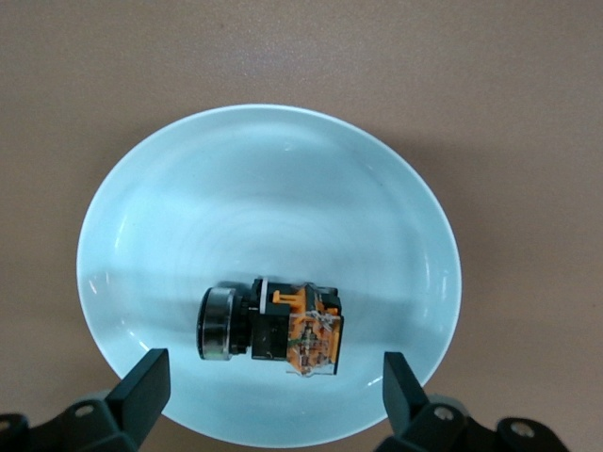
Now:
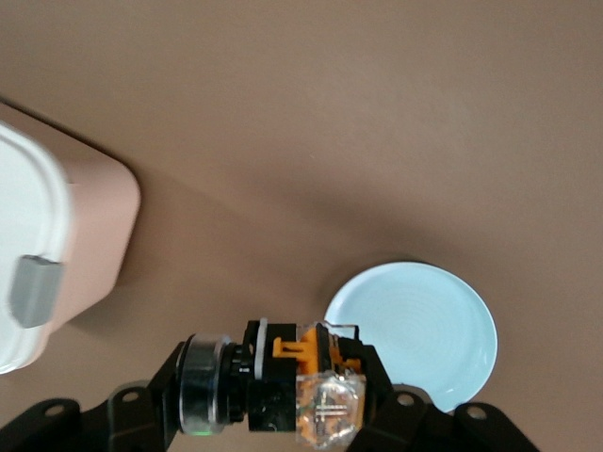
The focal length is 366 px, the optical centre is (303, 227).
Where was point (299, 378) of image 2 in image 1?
moved
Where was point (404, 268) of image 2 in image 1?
[202, 139]
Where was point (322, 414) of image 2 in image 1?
moved
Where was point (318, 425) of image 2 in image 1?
moved
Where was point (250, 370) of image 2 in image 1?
moved
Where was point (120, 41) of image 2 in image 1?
out of view
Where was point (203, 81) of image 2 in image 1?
out of view
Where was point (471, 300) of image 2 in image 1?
[371, 162]
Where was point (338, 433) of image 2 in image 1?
moved
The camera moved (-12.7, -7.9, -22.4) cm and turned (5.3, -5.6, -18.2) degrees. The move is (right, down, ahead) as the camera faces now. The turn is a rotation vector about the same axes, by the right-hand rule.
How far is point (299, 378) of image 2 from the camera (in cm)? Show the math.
In image 1: it moved, so can't triangulate
Depth by eye ≈ 11.9 cm
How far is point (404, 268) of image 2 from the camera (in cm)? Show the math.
In image 1: (202, 139)
Lens distortion: small
With the camera's turn undone = (202, 139) rotated by (-5.3, 5.6, 18.2) degrees = (267, 154)
Shift in x = 267 - 404 = -137 px
Pixels from centre = 267 - 303 = -36 px
Depth = (focal length * move right - pixels from centre * move ahead) / shift = (366 * (-12.7) - (-36) * (-22.4)) / (-137) = (-4648.2 - 806.4) / (-137) = -5454.6 / (-137) = 39.8 cm
